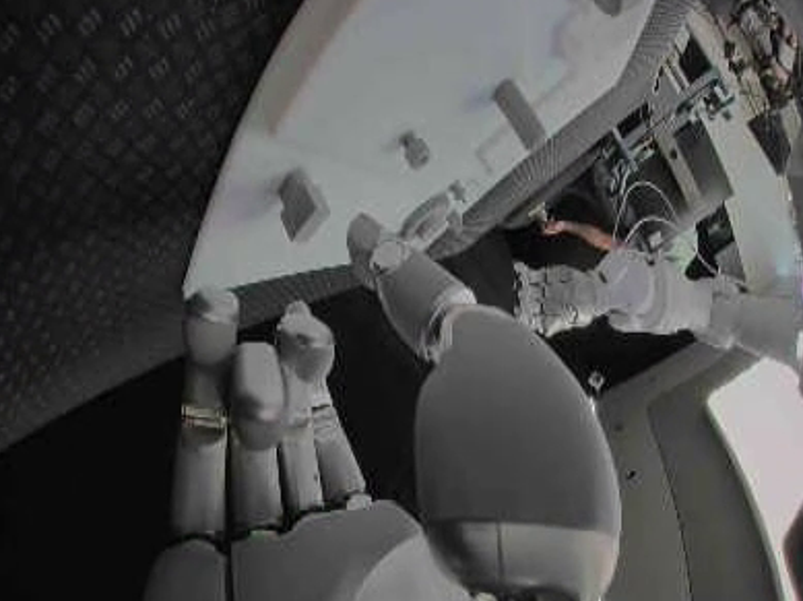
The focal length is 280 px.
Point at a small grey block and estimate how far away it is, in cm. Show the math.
Position in the image: (306, 209)
Edge pixels: (287, 179), (314, 232)
Apparent size = √((314 − 287)² + (232 − 179)²) = 59 px
Physical size ≈ 2.7 cm
Depth = focal length × physical size ÷ apparent size = 280 × 2.7 ÷ 59 = 12.8 cm
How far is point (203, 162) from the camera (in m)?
0.092
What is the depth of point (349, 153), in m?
0.124
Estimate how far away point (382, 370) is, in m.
0.792
